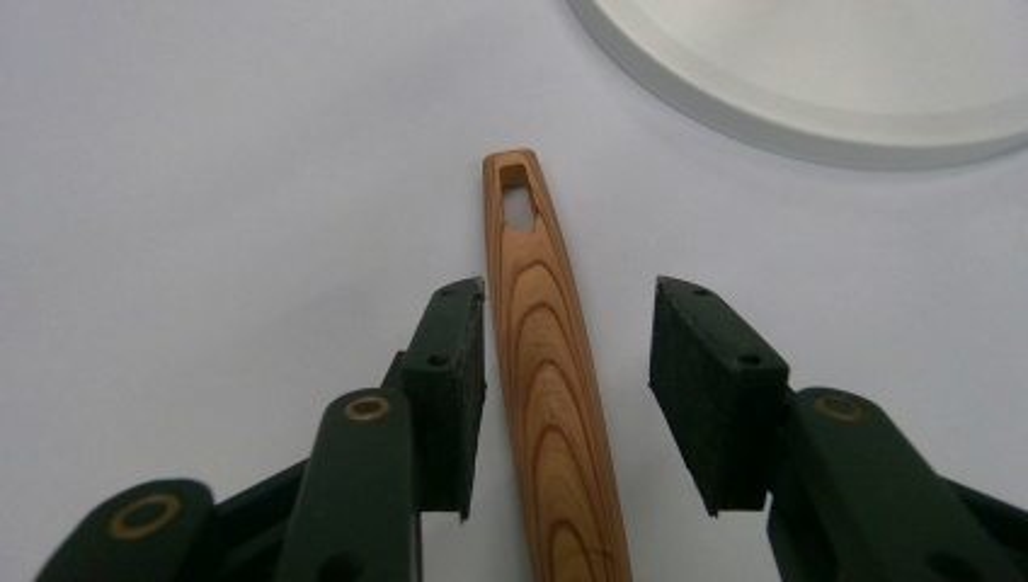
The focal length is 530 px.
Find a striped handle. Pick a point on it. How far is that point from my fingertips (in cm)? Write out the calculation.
Where the fingertips would meet: at (559, 326), depth ≈ 11.4 cm
Striped handle: at (546, 364), depth ≈ 13.7 cm
Ahead = object depth - fingertip depth = 13.7 - 11.4 = 2.3 cm
Right of the fingertips ≈ -0.1 cm
Down from the fingertips ≈ 1.2 cm
Straight-line distance = √(ahead² + right² + down²) = √(2.3² + (-0.1)² + 1.2²) = 2.6 cm
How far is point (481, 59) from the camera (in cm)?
17.3
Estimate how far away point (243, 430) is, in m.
0.14
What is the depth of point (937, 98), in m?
0.16
